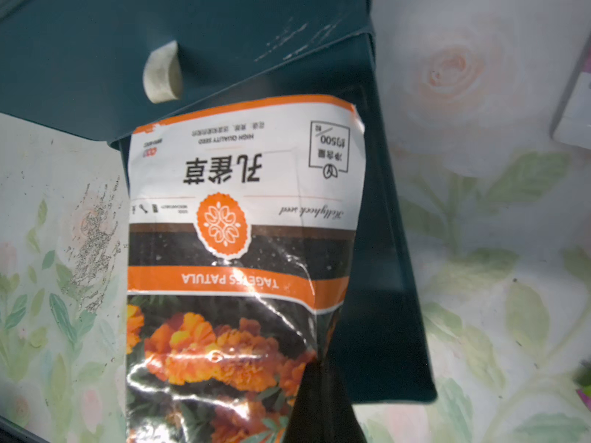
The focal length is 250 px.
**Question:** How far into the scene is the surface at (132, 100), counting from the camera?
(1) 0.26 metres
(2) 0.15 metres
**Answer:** 2

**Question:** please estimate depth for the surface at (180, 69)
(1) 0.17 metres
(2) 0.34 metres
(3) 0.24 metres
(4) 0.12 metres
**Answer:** 4

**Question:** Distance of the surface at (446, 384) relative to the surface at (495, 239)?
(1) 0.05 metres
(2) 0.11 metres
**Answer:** 2

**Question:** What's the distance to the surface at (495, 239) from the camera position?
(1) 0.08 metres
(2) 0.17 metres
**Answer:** 2

